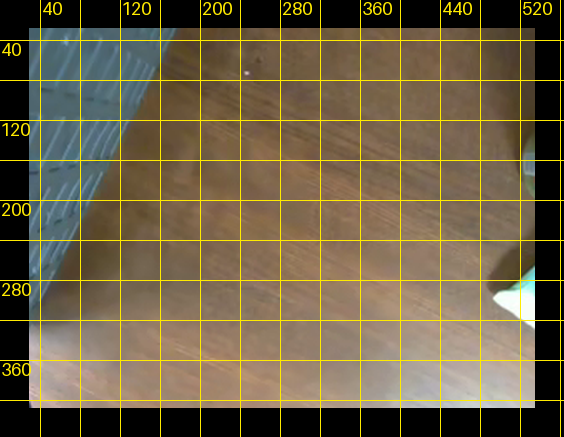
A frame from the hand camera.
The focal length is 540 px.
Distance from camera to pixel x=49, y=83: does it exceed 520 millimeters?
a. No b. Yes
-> a. No
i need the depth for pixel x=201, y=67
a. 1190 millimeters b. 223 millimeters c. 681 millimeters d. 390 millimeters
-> d. 390 millimeters
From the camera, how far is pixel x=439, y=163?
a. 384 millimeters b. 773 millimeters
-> a. 384 millimeters
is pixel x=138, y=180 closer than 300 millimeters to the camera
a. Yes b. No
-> b. No
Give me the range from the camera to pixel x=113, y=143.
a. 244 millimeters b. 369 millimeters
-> b. 369 millimeters
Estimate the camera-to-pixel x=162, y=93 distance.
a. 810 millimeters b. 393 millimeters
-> b. 393 millimeters
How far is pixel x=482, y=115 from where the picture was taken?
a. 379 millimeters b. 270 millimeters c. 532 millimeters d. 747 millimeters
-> a. 379 millimeters
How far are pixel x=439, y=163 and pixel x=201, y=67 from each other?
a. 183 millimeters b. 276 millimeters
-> a. 183 millimeters
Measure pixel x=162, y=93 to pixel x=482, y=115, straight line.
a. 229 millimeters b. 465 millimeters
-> a. 229 millimeters
